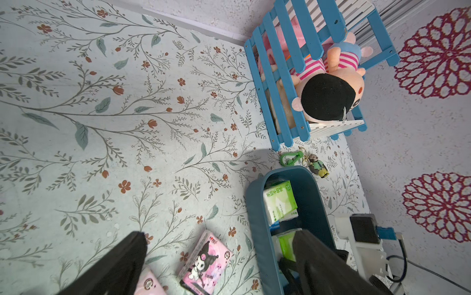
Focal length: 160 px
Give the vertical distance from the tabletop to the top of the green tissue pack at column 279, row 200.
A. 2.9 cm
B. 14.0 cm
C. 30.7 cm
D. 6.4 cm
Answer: D. 6.4 cm
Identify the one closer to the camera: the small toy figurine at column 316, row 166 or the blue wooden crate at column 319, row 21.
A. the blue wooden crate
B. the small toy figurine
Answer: A. the blue wooden crate
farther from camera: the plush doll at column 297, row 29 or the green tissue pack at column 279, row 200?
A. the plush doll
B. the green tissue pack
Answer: A. the plush doll
